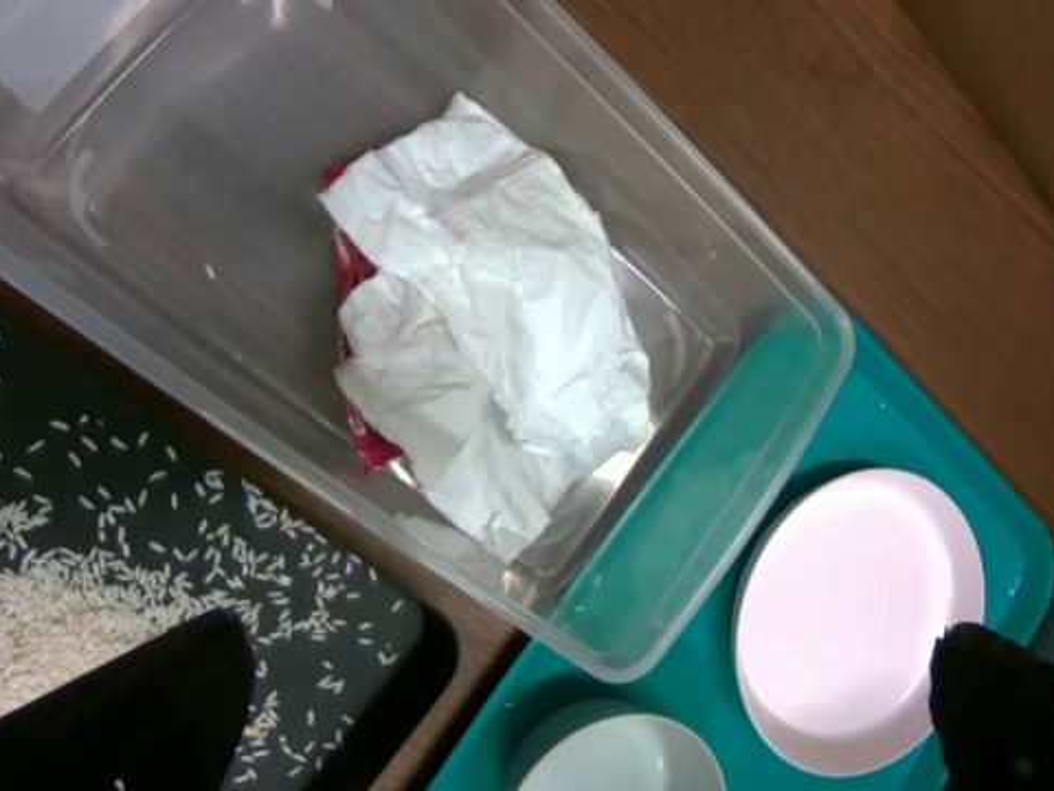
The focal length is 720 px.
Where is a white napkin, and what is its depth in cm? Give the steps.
Pixel: (497, 376)
Edges: (357, 160), (598, 465)
Size in pixels = √((598 - 357)² + (465 - 160)²) = 389 px
True size ≈ 17.7 cm
Depth = focal length × true size / size in pixels = 720 × 17.7 / 389 = 32.8 cm
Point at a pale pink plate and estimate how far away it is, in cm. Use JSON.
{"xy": [864, 578], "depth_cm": 44.4}
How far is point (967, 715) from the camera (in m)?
0.087
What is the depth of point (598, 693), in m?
0.385
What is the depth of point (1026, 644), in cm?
48.8
